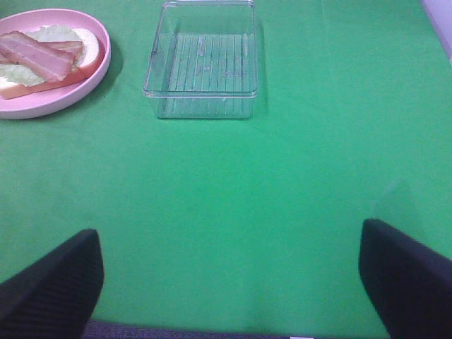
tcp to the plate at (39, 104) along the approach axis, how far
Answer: The gripper's remaining advance to be level with the plate is 32.2 cm.
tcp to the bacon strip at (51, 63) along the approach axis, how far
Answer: The gripper's remaining advance to be level with the bacon strip at (51, 63) is 37.9 cm.
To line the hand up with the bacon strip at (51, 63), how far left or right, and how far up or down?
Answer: In the wrist camera view, aligning the jaws with the bacon strip at (51, 63) takes a move of 21.9 cm to the left and 2.0 cm up.
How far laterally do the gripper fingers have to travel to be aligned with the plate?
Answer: With respect to the gripper tips, the lateral displacement of the plate is 21.5 cm to the left.
